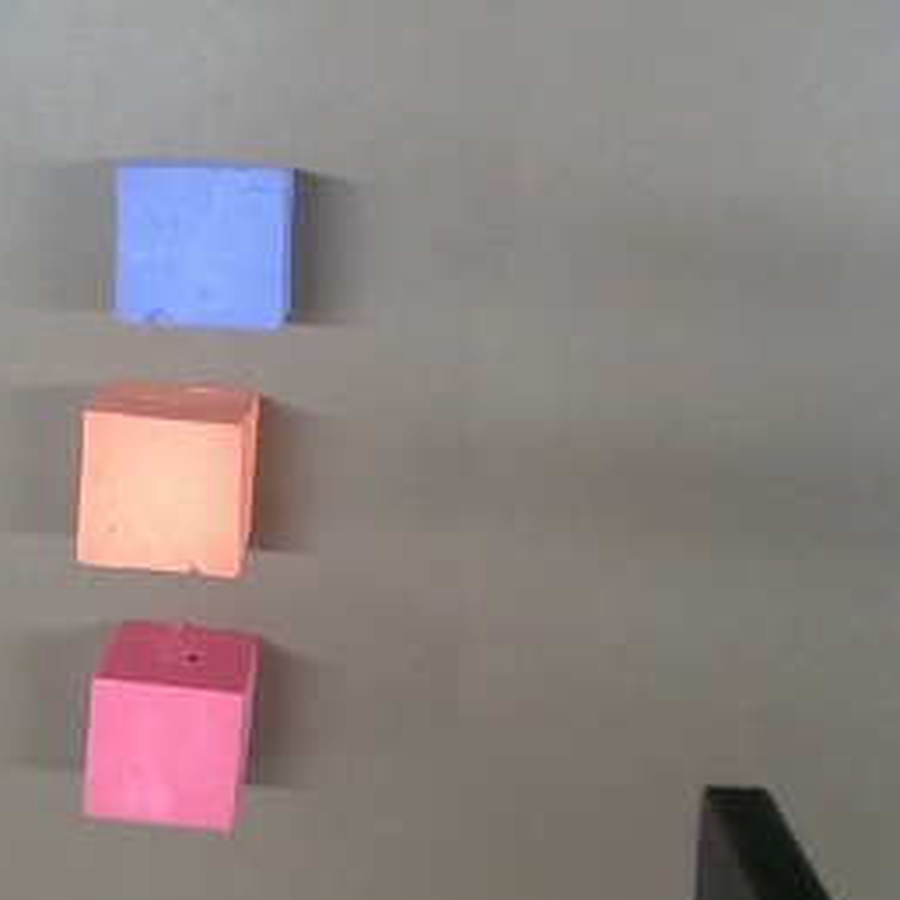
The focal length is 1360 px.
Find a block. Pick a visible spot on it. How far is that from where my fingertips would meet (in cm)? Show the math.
Where the fingertips would meet: pixel (300, 864), depth ≈ 16.4 cm
Block: pixel (208, 232), depth ≈ 49.7 cm
Ahead = object depth − fingertip depth = 49.7 − 16.4 = 33.3 cm
Right of the fingertips ≈ -5.4 cm
Down from the fingertips ≈ -10.5 cm
Total distance = √(ahead² + right² + down²) = √(33.3² + (-5.4)² + (-10.5)²) = 35.3 cm
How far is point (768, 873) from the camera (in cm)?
12.7
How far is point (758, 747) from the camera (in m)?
0.595
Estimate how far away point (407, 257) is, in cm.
55.9
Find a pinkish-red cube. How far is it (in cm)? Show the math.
Location: (169, 719)
Edge pixels: (160, 821), (179, 629)
Span in the image = √((179 − 160)² + (821 − 629)²) = 193 px
True span ≈ 7.7 cm
Depth = focal length × true span / span in the image = 1360 × 7.7 / 193 = 54.3 cm
